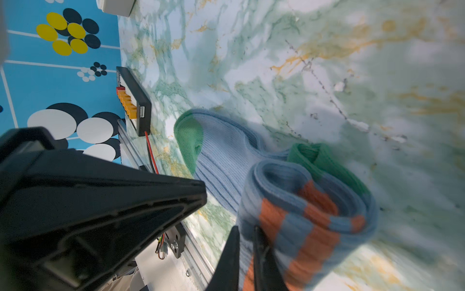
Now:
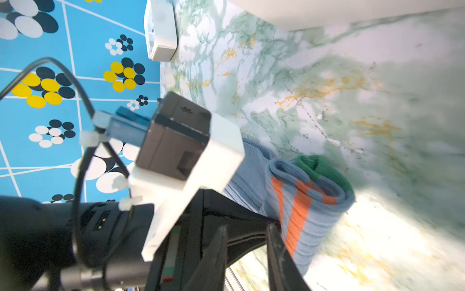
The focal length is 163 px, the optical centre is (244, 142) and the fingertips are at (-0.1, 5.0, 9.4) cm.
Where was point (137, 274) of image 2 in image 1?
out of view
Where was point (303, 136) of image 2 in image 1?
[309, 116]
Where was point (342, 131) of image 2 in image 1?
[374, 108]
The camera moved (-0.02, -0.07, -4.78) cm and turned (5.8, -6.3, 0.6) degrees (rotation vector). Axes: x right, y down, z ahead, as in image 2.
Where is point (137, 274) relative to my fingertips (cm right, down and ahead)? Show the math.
Match in image 1: out of view, so can't triangulate
Estimated depth ≈ 11.4 cm
Right of the camera ≈ -7.6 cm
Down from the camera ≈ 8.8 cm
From the fingertips = (right, down, depth) - fingertips = (-7.6, 8.8, 11.4) - (-0.1, 5.0, 9.4) = (-7.5, 3.8, 2.0) cm
Is that point where the fingertips would close? no
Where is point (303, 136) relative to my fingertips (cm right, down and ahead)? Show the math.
Match in image 1: (309, 116)
Lens distortion: small
Corrected for the turn = (309, 116) rotated by (-5.8, 6.3, -0.6) degrees = (330, 131)
Parallax in x = 330 - 303 = 27 px
Pixels from centre = 330 - 244 = 86 px
Depth = (focal length * move right - pixels from centre * move ahead) / parallax = (163 * (-0.02) - 86 * (-4.78)) / 27 = (-3.26 - (-411.08)) / 27 = 407.82 / 27 = 15.1 cm
Right of the camera = (x - centre x) * depth / focal length = (303 - 244) * 15.1 / 163 = 5.5 cm
Down from the camera = (y - centre y) * depth / focal length = (136 - 142) * 15.1 / 163 = -0.6 cm
From the fingertips = (right, down, depth) - fingertips = (5.5, -0.6, 15.1) - (-0.1, 5.0, 9.4) = (5.6, -5.6, 5.7) cm
Is that point where the fingertips would close? no
